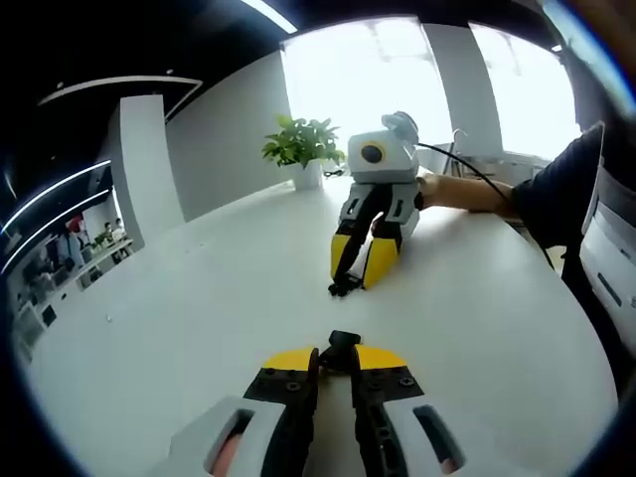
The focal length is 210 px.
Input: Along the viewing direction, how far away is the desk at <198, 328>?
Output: About 16.8 cm.
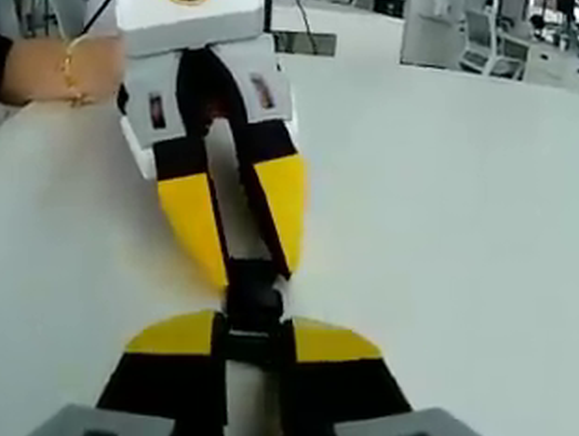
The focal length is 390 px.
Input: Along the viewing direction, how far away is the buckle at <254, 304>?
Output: About 14.0 cm.
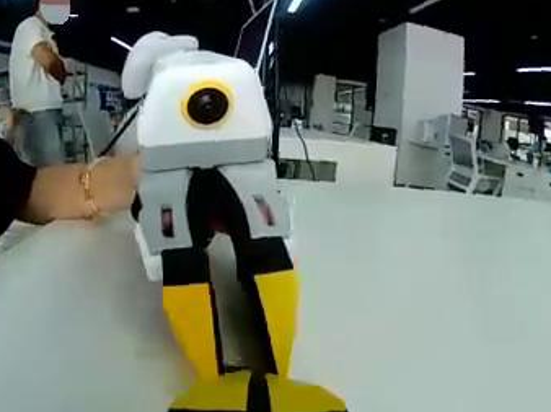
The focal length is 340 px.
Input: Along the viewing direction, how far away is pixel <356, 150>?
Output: About 194.5 cm.
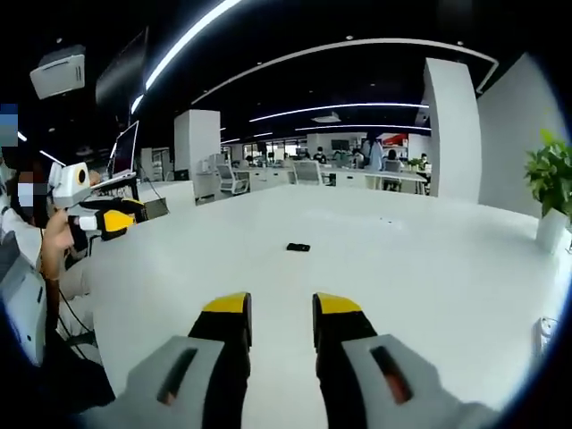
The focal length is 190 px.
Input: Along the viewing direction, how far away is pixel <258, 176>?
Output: About 295.3 cm.
